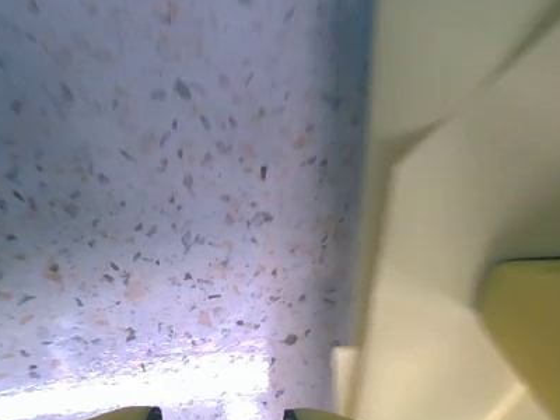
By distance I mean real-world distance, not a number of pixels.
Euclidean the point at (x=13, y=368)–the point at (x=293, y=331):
74 mm
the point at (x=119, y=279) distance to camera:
128 mm
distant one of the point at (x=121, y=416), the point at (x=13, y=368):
The point at (x=13, y=368)
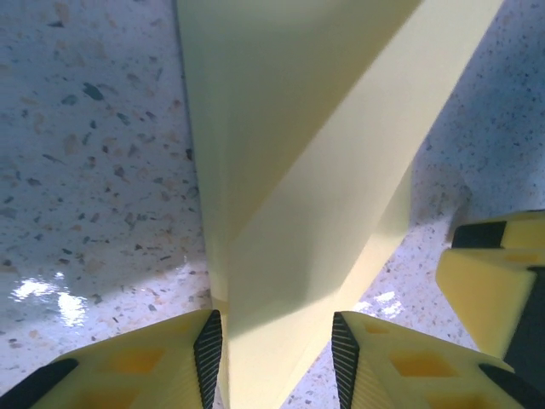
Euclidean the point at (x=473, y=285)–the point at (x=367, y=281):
46 mm
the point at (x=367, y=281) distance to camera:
153 mm
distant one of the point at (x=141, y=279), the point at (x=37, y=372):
The point at (x=141, y=279)
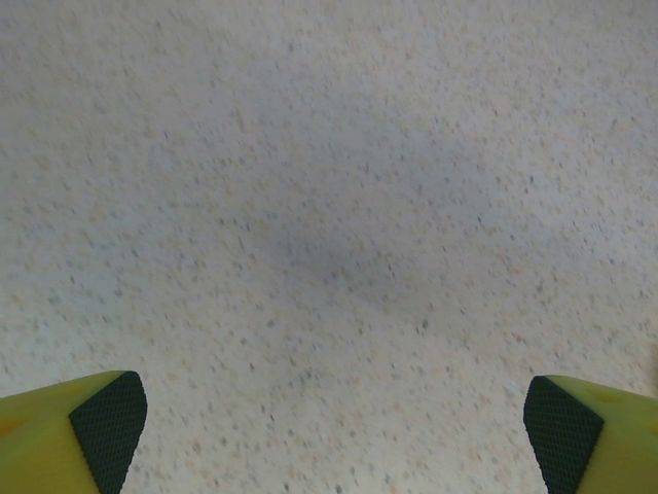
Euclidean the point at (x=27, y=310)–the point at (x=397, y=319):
217 mm
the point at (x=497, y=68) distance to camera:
335 mm
